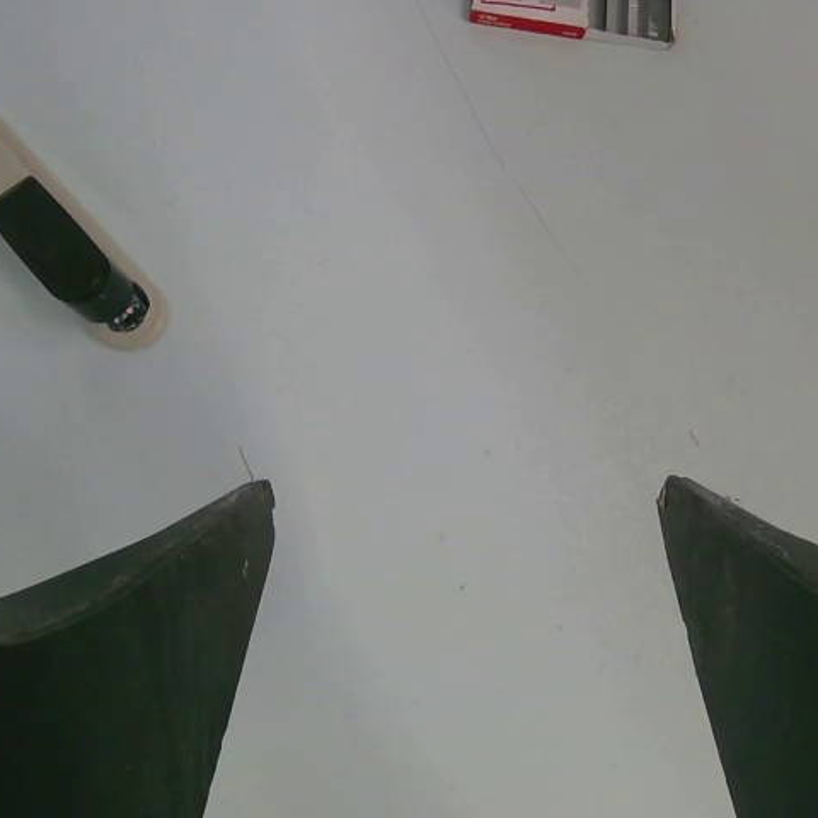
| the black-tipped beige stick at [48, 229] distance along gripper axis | 0.159 m. |
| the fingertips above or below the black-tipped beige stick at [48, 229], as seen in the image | Below. |
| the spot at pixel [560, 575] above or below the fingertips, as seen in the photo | Below. |
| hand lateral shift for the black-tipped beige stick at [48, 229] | Left by 0.179 m. |
